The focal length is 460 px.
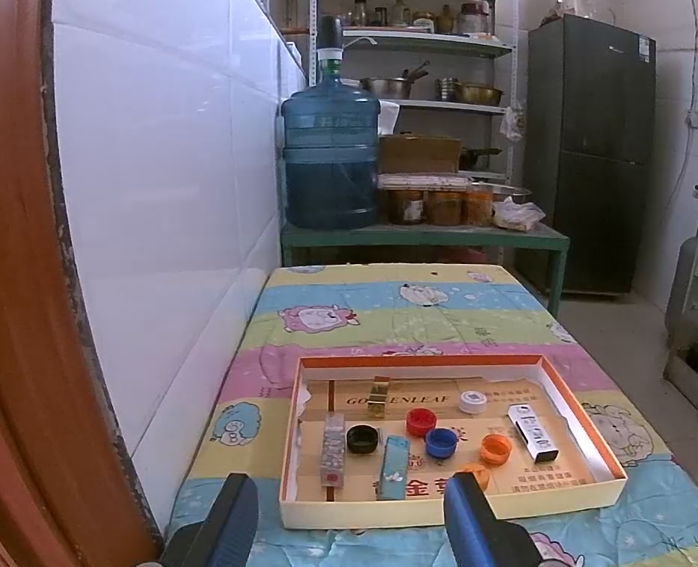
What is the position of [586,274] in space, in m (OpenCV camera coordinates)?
(1.245, -0.090, 2.198)

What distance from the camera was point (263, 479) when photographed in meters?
0.377

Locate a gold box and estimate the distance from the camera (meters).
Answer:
(378, 396), 0.463 meters

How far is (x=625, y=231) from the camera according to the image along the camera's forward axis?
84.00 inches

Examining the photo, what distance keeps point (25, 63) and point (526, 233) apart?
4.110 ft

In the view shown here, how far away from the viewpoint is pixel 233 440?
42.9 centimetres

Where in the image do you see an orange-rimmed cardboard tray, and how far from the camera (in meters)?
[591,438], 0.389 meters

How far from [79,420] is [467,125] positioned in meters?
2.460

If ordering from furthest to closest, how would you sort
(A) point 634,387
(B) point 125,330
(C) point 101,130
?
(A) point 634,387 > (B) point 125,330 > (C) point 101,130

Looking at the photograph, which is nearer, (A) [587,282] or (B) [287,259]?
(B) [287,259]

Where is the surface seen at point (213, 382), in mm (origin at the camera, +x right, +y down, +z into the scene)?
(-159, 112, 511)

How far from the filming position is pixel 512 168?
2182 mm

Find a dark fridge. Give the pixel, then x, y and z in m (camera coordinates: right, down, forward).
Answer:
(586,155), at (1.148, -0.670, 1.990)

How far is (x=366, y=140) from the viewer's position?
119.9 centimetres

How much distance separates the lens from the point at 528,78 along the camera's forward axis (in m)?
2.153

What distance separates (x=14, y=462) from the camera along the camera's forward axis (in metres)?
0.179

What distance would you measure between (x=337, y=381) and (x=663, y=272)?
7.565 ft

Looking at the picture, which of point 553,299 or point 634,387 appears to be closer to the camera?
point 553,299

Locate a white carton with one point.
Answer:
(533,432)

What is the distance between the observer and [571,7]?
1950 mm

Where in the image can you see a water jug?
[330, 155]

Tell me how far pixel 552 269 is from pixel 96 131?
1261 millimetres

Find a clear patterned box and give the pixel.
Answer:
[332,456]
